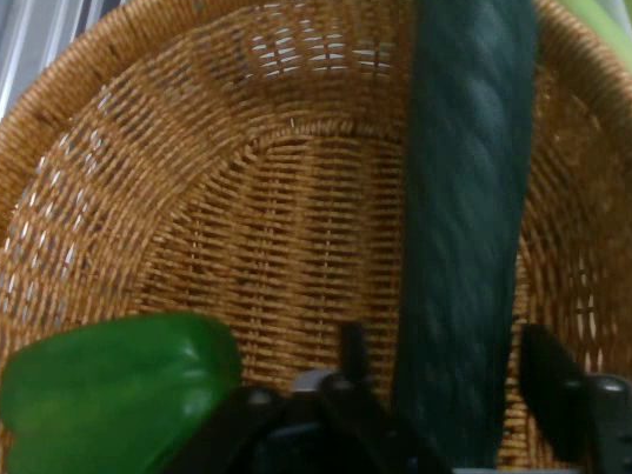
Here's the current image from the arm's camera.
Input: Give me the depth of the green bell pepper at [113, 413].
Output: 24.5 centimeters, roughly.
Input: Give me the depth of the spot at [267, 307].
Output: 30.7 centimeters, roughly.
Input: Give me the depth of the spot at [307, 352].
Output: 29.6 centimeters, roughly.
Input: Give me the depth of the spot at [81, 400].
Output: 24.9 centimeters, roughly.
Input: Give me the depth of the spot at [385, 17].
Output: 29.5 centimeters, roughly.
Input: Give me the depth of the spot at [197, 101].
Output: 32.8 centimeters, roughly.
